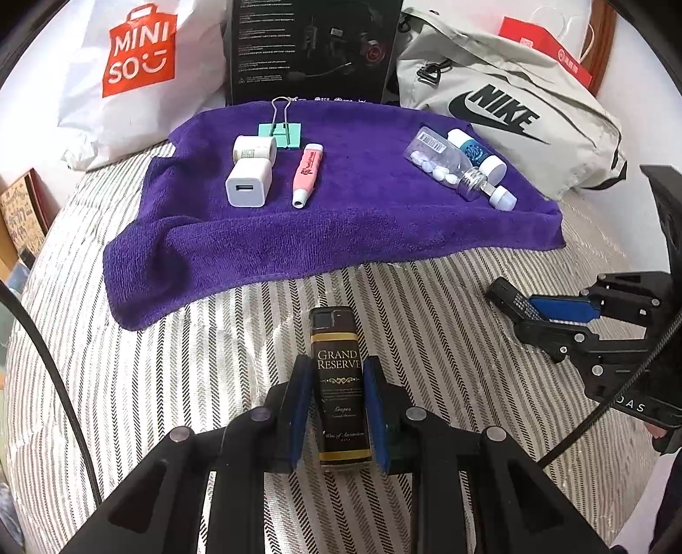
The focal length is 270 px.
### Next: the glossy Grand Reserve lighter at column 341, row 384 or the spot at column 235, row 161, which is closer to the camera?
The glossy Grand Reserve lighter at column 341, row 384.

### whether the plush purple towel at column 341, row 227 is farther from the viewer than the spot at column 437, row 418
Yes.

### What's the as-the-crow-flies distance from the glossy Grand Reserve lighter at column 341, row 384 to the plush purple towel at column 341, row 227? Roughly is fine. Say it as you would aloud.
Three inches.

